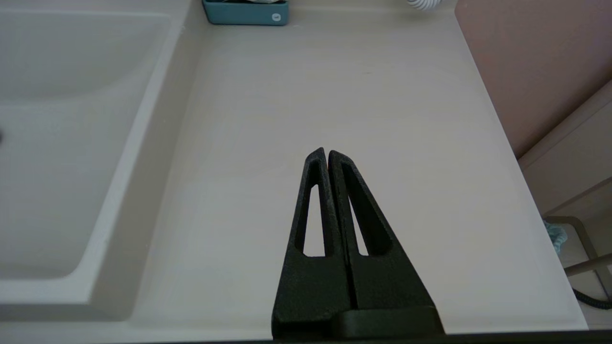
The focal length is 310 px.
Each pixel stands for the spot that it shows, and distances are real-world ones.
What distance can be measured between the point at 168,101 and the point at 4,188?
23.4cm

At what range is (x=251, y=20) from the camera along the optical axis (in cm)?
45.9

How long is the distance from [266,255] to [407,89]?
27.8 cm

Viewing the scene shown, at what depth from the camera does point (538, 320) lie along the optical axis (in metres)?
0.26

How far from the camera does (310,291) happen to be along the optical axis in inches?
2.75

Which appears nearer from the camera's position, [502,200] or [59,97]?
[502,200]

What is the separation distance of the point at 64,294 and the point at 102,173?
0.20 m

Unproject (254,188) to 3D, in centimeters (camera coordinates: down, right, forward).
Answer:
(1.5, -5.5, 32.0)

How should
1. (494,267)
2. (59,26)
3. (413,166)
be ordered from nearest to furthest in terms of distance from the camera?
(494,267) < (413,166) < (59,26)

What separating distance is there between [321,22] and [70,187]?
41.0 cm

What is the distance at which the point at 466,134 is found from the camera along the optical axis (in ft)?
1.19

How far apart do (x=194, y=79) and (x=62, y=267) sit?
0.839ft

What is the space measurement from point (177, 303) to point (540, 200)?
923mm

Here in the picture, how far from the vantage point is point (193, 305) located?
25.8cm

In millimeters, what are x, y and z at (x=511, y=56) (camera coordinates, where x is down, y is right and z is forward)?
(-223, 389, 579)

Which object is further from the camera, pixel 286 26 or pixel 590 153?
pixel 590 153

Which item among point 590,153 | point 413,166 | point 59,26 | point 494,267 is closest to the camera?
point 494,267

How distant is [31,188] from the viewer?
1.169ft

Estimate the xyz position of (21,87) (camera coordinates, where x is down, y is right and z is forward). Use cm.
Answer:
(-12.8, -42.9, 45.6)

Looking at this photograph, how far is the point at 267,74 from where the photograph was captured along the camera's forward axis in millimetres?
412

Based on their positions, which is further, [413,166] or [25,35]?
[25,35]

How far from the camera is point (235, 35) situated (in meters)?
0.45

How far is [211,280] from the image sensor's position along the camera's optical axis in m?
0.27
